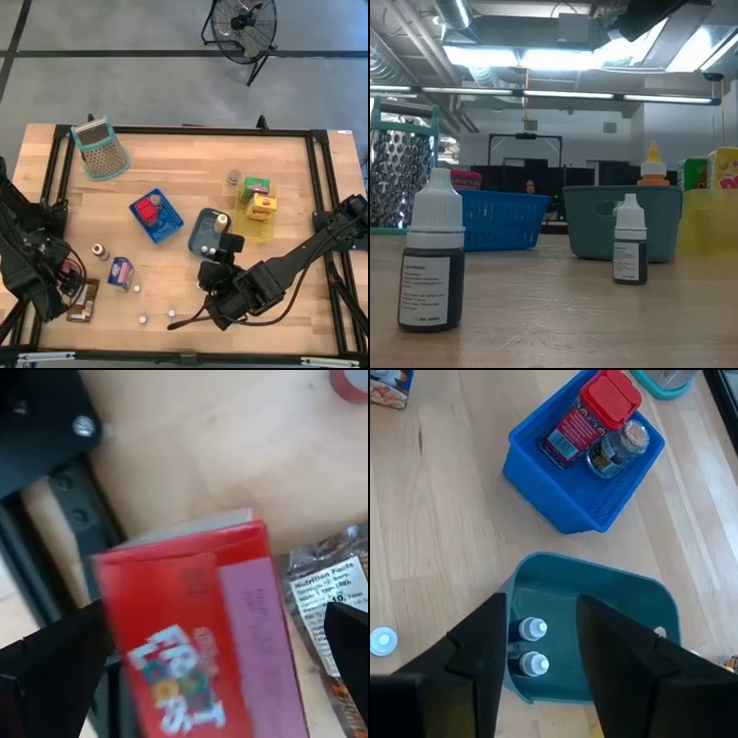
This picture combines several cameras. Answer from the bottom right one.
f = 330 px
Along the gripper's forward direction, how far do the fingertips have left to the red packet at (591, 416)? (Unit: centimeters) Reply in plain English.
The forward offset of the red packet at (591, 416) from the gripper's fingertips along the tool axis is 21.5 centimeters.
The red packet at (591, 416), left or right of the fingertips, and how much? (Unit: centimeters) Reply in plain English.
Lining my fingers up with the red packet at (591, 416) takes a sideways move of 5.6 centimeters to the right.
